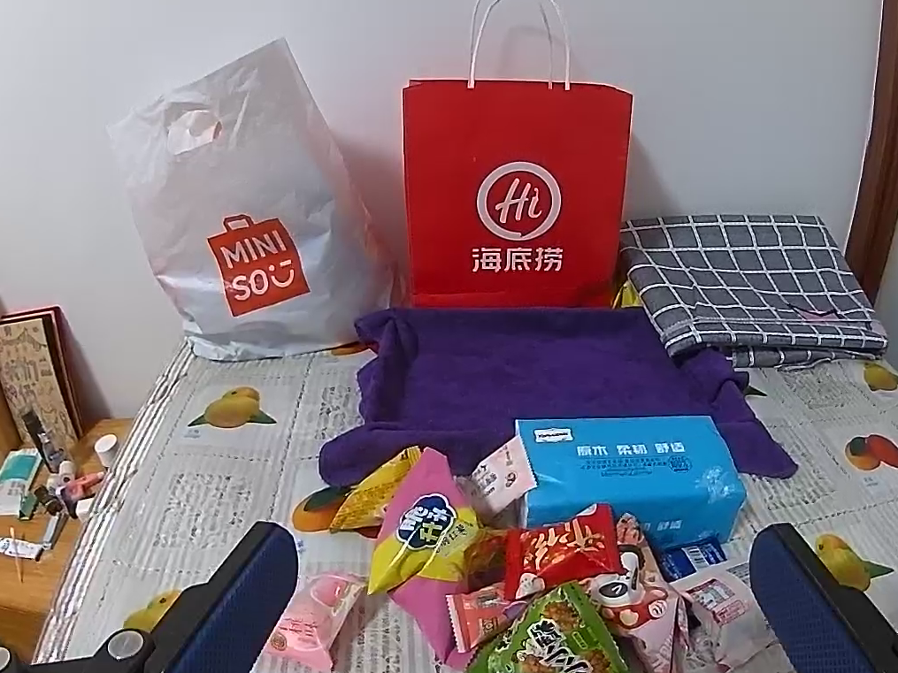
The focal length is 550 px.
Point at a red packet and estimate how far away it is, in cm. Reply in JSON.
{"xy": [561, 545], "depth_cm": 29.8}
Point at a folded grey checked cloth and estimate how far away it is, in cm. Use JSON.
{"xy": [747, 279], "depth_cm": 62.6}
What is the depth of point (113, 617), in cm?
26.2
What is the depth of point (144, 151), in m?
0.381
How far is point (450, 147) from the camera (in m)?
0.477
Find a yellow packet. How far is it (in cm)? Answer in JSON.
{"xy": [419, 537], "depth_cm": 29.3}
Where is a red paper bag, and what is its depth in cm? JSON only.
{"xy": [517, 182], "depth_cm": 50.6}
